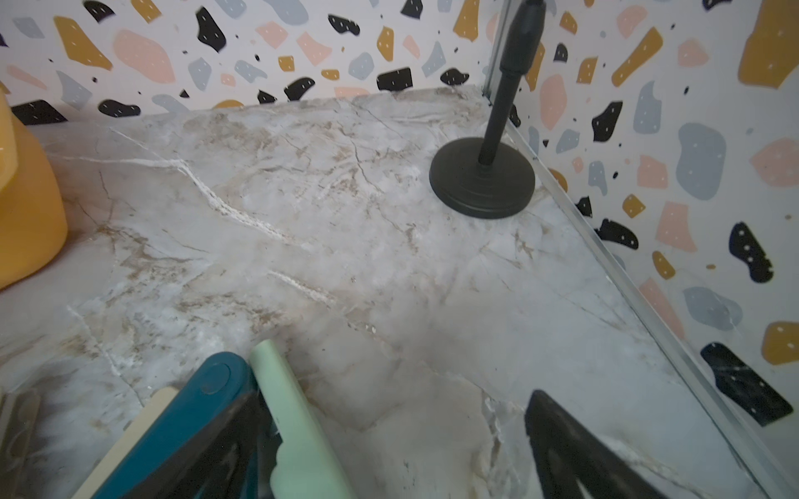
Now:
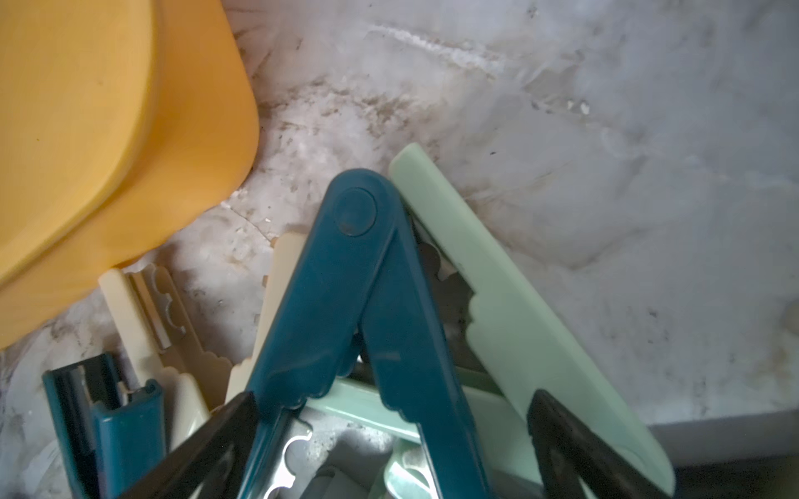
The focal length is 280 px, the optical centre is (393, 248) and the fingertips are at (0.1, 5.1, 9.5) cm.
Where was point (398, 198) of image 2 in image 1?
[249, 372]
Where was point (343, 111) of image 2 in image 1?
[238, 314]
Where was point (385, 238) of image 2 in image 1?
[228, 398]
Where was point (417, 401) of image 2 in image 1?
out of view
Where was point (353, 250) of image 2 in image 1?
[204, 404]
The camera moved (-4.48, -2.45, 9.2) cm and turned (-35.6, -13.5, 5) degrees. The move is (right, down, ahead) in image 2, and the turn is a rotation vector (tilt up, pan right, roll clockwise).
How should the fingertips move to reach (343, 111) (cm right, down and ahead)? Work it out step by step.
In image 1: (238, 314)
Lens distortion: small, but non-square pixels can throw off triangulation
Depth by eye ≈ 14.3 cm
Right of the camera ≈ -2.6 cm
Down from the camera ≈ -6.5 cm
From the fingertips = (right, down, depth) − fingertips = (-2.6, -6.5, 14.3) − (0.1, 5.1, 9.5) = (-2.7, -11.6, 4.8) cm
Between the fingers? no
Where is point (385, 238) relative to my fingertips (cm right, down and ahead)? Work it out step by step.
In image 1: (228, 398)
Lens distortion: small, but non-square pixels can throw off triangulation
Depth by eye ≈ 9.6 cm
Right of the camera = (x − centre x) × depth / focal length = (385 − 393) × 9.6 / 280 = -0.3 cm
Down from the camera = (y − centre y) × depth / focal length = (238 − 248) × 9.6 / 280 = -0.3 cm
From the fingertips = (right, down, depth) − fingertips = (-0.3, -0.3, 9.6) − (0.1, 5.1, 9.5) = (-0.4, -5.4, 0.1) cm
Between the fingers? no
